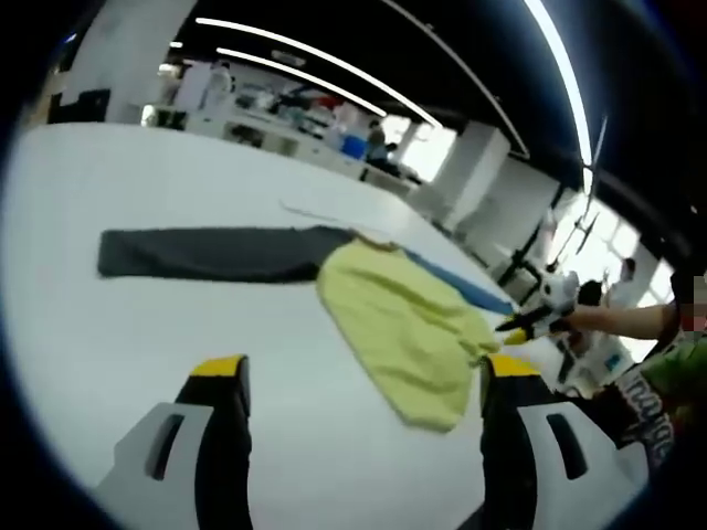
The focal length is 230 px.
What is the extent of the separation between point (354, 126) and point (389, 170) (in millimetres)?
3718

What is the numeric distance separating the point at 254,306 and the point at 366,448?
17.5 centimetres

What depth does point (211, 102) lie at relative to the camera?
1.417 m

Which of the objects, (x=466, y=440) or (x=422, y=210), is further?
(x=422, y=210)

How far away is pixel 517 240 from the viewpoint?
3.831 metres

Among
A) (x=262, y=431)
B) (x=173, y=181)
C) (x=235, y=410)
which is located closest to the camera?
(x=235, y=410)

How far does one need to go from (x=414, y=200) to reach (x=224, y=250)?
106.66 inches

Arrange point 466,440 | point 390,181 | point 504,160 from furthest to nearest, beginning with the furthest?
point 504,160, point 390,181, point 466,440

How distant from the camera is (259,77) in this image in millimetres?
3948

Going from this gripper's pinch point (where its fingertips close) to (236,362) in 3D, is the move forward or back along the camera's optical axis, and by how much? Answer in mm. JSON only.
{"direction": "back", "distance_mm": 33}

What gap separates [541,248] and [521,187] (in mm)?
4135

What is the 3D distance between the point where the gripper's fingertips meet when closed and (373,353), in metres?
0.131

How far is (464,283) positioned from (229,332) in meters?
0.559

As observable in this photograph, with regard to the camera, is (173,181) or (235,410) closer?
(235,410)

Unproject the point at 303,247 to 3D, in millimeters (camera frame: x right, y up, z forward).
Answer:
(-95, 17, 364)

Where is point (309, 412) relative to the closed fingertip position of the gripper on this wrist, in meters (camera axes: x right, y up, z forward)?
(-0.041, -0.074, 0.033)

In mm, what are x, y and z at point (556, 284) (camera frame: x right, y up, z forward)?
(370, -49, 335)

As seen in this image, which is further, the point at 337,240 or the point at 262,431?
the point at 337,240

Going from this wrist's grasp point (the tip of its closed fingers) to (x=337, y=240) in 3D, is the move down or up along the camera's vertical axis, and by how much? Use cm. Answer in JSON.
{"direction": "up", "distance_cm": 8.6}

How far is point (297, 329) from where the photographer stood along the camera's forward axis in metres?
0.229

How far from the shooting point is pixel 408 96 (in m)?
4.485

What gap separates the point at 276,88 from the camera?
4322 millimetres

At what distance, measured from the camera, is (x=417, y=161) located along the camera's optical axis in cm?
512.0

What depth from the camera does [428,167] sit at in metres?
4.884

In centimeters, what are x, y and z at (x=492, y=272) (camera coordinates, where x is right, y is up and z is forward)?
(127.9, -13.4, 208.0)

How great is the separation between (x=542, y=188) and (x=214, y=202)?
514.8 centimetres

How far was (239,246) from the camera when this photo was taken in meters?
0.287
